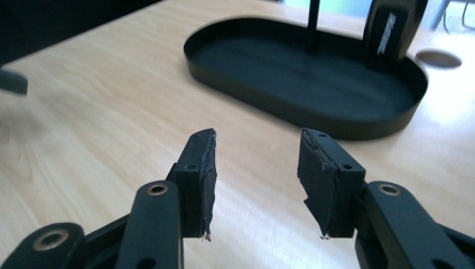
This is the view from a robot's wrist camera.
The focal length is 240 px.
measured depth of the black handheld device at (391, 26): 26.1 cm
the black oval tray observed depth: 29.7 cm
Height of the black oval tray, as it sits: 2.9 cm
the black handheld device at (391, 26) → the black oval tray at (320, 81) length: 9.0 cm
